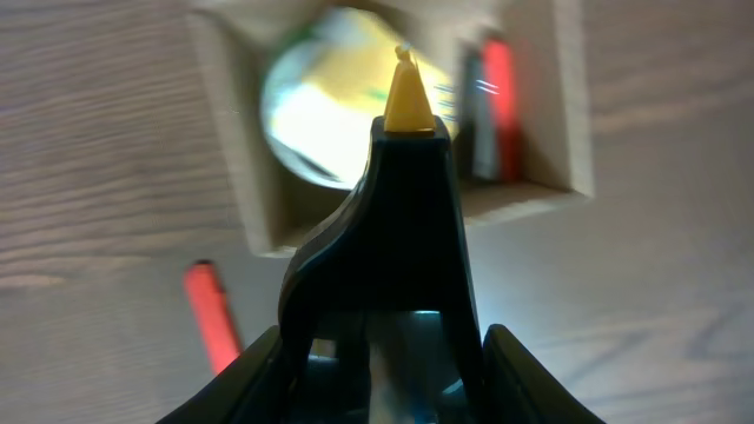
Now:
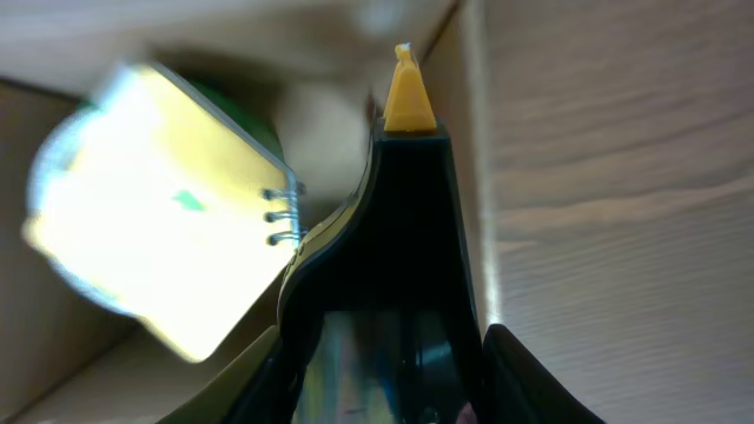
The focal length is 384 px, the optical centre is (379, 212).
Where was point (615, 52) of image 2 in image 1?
out of view
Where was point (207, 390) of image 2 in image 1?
on the gripper
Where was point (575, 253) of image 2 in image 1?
[619, 148]
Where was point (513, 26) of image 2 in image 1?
out of view
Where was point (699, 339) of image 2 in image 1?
[717, 213]
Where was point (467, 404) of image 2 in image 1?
on the gripper
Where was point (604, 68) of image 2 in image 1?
out of view
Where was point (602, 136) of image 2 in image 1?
[639, 54]
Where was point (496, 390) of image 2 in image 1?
on the gripper
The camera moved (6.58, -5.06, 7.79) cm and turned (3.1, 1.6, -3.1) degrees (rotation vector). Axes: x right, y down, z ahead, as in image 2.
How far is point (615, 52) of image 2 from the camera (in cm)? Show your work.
Match in image 1: out of view, so can't triangulate
Depth by eye: about 22.3 cm
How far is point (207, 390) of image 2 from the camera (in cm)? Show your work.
Match in image 1: it moves with the camera, so can't triangulate
Depth by eye: about 6.3 cm
